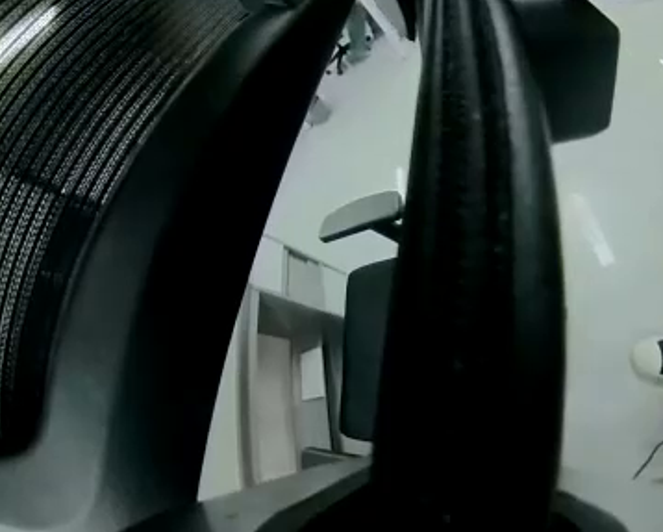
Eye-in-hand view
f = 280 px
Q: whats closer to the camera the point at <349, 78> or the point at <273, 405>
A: point at <273, 405>
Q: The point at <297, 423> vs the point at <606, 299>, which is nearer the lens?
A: point at <606, 299>
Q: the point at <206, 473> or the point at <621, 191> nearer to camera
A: point at <206, 473>
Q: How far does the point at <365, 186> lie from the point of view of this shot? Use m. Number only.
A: 1.825
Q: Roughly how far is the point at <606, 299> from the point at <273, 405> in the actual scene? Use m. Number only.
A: 1.304
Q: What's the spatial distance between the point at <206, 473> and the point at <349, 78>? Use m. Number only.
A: 3.428
